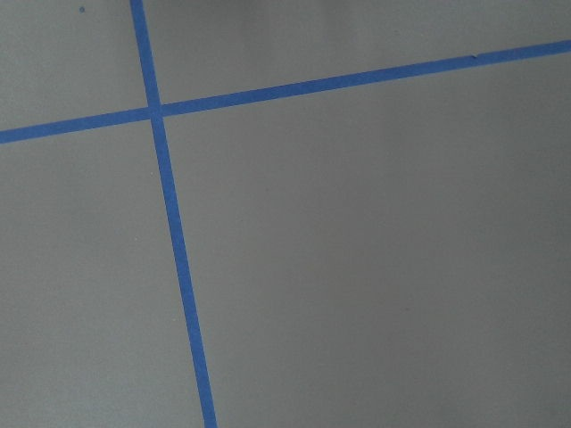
Determine whether the spot at 508,222 is located at a distance greater than 80 centimetres from the camera. True or false?
Answer:
False
Determine whether the spot at 383,369 is located at a distance greater than 18 centimetres from the camera. True or false?
Answer:
True
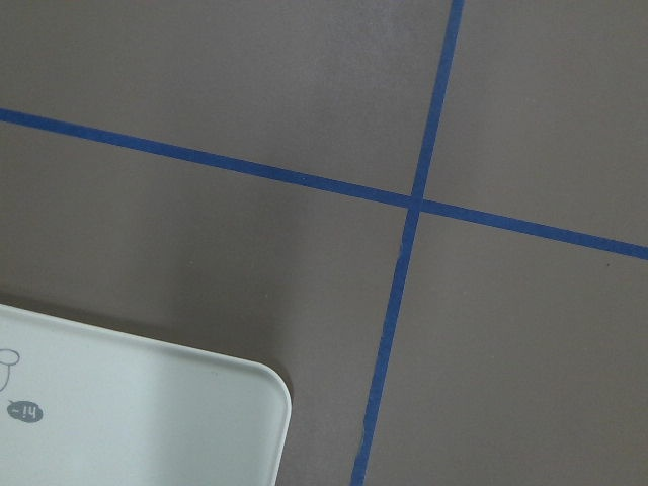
Determine whether the spot at 173,383 is located at a distance greater than 20 centimetres from the camera. True or false?
Answer:
True
Determine whether the spot at 294,349 is located at a distance greater than 20 centimetres from the camera. True or false?
Answer:
True
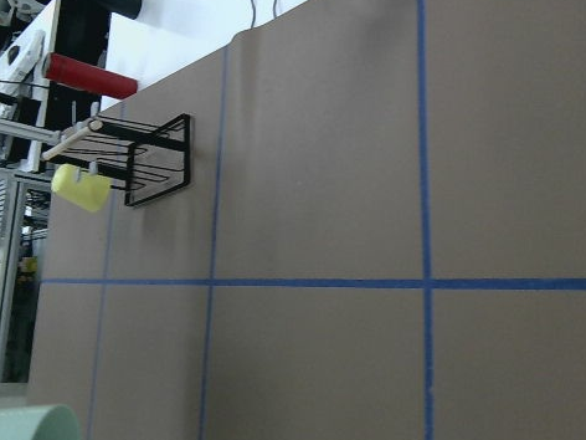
Determine whether the spot at 6,238 is located at a distance greater than 77 centimetres from the camera. True or false?
Answer:
True
Determine whether the spot at 332,333 is located at a distance greater than 50 centimetres from the camera. True or false?
Answer:
True
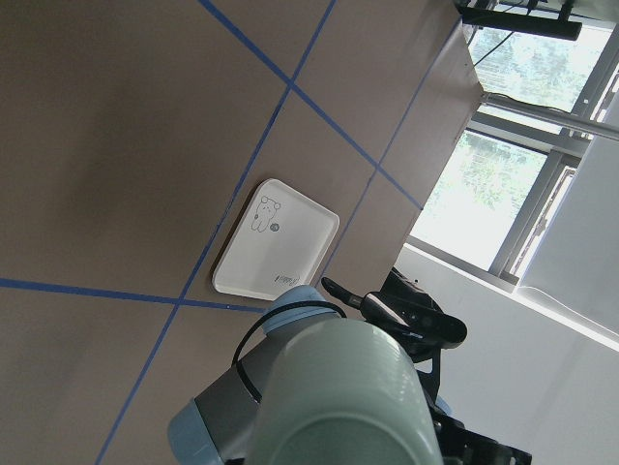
Determine whether the spot at 23,166 is located at a distance greater than 96 centimetres from the camera. True or false?
Answer:
False
Determine whether the spot at 334,222 is located at a distance greater than 52 centimetres from the camera. True or false?
Answer:
True
